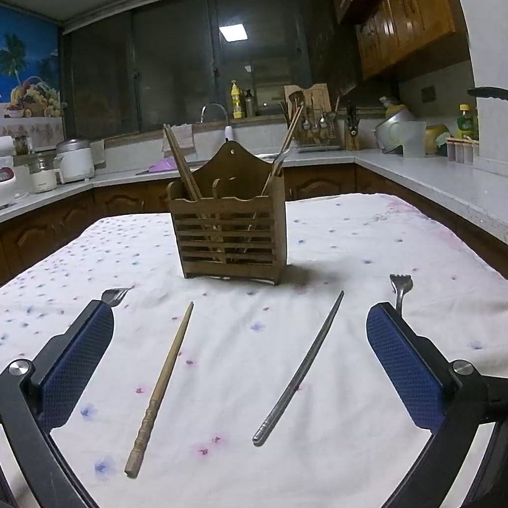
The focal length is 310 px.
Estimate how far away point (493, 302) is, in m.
0.239
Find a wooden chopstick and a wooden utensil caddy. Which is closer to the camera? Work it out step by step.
Wooden chopstick: at (136, 456), depth ~ 15.1 cm
Wooden utensil caddy: at (230, 233), depth ~ 39.2 cm
Depths: 15.1 < 39.2
Answer: wooden chopstick
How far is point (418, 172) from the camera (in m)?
0.783
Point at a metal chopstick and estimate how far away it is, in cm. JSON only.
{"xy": [266, 428], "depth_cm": 17.4}
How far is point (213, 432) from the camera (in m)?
0.174
